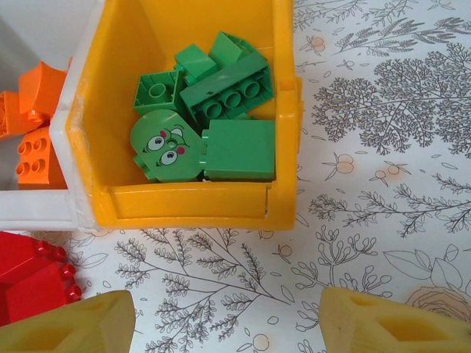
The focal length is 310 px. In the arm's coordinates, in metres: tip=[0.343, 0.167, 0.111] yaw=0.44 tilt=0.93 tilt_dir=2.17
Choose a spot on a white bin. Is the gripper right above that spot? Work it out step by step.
White bin: at (16, 34)
Where the gripper would land: (260, 321)
Offset right in the picture ~ -0.183 m
Offset up in the picture ~ 0.223 m
Picture right, in the arm's axes = (cos(yaw), sin(yaw)) = (cos(0.44), sin(0.44)) = (0.905, 0.426)
Picture up, in the arm's axes = (-sin(yaw), cos(yaw)) = (-0.426, 0.905)
Move = offset right * picture right + offset up * picture up = -0.183 * (0.905, 0.426) + 0.223 * (-0.426, 0.905) = (-0.261, 0.124) m
Goal = tip + move = (0.343, 0.167) + (-0.261, 0.124) = (0.082, 0.291) m
Distance to move = sqrt((-0.261)**2 + 0.124**2) = 0.289 m
Lined up (within 0.02 m)? 0.289 >= 0.02, so no
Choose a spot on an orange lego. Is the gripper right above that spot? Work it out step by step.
Orange lego: at (41, 85)
Where the gripper would land: (260, 321)
Offset right in the picture ~ -0.137 m
Offset up in the picture ~ 0.153 m
Picture right, in the arm's axes = (cos(yaw), sin(yaw)) = (cos(0.44), sin(0.44)) = (0.905, 0.426)
Picture up, in the arm's axes = (-sin(yaw), cos(yaw)) = (-0.426, 0.905)
Move = offset right * picture right + offset up * picture up = -0.137 * (0.905, 0.426) + 0.153 * (-0.426, 0.905) = (-0.189, 0.080) m
Goal = tip + move = (0.343, 0.167) + (-0.189, 0.080) = (0.154, 0.247) m
Distance to move = sqrt((-0.189)**2 + 0.080**2) = 0.205 m
Lined up (within 0.02 m)? 0.205 >= 0.02, so no
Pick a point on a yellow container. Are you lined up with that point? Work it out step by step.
Yellow container: at (140, 35)
Where the gripper would land: (260, 321)
Offset right in the picture ~ -0.071 m
Offset up in the picture ~ 0.197 m
Picture right, in the arm's axes = (cos(yaw), sin(yaw)) = (cos(0.44), sin(0.44)) = (0.905, 0.426)
Picture up, in the arm's axes = (-sin(yaw), cos(yaw)) = (-0.426, 0.905)
Move = offset right * picture right + offset up * picture up = -0.071 * (0.905, 0.426) + 0.197 * (-0.426, 0.905) = (-0.148, 0.148) m
Goal = tip + move = (0.343, 0.167) + (-0.148, 0.148) = (0.195, 0.315) m
Distance to move = sqrt((-0.148)**2 + 0.148**2) = 0.209 m
Lined up (within 0.02 m)? 0.209 >= 0.02, so no
